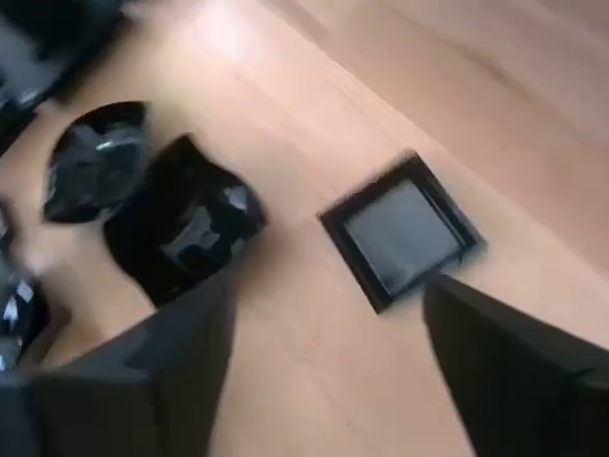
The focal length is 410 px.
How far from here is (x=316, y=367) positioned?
0.229 m

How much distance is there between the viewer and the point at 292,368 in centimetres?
23.3

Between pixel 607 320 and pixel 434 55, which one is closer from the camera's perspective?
pixel 607 320

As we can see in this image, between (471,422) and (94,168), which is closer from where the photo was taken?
(471,422)

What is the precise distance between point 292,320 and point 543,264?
135mm

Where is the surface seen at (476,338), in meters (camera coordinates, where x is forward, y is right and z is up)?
(0.083, 0.034, -0.022)

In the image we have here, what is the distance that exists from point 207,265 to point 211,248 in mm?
11

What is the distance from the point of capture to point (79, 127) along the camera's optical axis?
0.988 ft

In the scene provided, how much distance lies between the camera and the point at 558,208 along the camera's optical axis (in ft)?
0.686

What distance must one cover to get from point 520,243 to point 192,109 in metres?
0.233

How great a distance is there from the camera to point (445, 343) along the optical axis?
9.5 cm

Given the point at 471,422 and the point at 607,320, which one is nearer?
the point at 471,422

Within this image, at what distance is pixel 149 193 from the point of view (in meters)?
0.260

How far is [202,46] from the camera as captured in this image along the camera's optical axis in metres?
0.313

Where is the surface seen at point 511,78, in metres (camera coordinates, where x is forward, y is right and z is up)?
(0.232, 0.116, 0.084)

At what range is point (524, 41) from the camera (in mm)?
235

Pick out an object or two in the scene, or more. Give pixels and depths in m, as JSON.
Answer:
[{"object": "small square plate", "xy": [402, 231], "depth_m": 0.224}, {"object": "wavy-edged plate", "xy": [188, 229], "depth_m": 0.253}]

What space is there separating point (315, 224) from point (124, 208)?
0.401 feet
